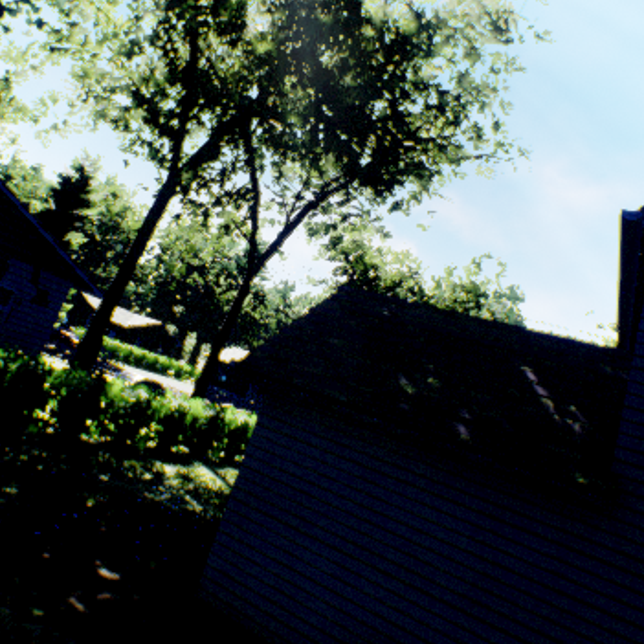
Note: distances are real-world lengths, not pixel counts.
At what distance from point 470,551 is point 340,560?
1808 millimetres

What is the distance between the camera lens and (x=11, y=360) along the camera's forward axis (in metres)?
15.5

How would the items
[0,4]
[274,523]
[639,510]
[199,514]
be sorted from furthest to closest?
[0,4], [199,514], [274,523], [639,510]

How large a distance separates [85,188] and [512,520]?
46.0 meters

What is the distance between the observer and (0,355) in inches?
594

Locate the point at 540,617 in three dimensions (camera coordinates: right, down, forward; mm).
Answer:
(2558, 3403, 7634)

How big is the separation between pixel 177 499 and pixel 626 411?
11007 millimetres

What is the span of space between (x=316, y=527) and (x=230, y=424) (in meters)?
16.2

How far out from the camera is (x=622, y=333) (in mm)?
12769

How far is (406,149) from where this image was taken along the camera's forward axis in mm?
25686

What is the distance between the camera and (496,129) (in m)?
24.8

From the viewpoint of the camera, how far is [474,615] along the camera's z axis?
792 cm

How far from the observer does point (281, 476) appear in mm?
9406

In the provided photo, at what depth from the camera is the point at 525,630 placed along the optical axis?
7.67 meters

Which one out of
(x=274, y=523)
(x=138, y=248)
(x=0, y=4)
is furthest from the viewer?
(x=138, y=248)

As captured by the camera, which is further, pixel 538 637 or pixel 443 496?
pixel 443 496

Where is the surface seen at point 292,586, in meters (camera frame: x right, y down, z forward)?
(-0.44, 3.64, 8.93)

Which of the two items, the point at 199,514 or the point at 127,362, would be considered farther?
the point at 127,362

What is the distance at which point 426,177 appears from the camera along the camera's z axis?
26146mm

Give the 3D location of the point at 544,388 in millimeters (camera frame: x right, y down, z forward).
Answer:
(3362, 923, 9323)

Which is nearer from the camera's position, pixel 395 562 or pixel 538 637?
pixel 538 637

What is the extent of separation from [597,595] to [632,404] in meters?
2.25

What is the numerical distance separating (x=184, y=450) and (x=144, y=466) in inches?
210
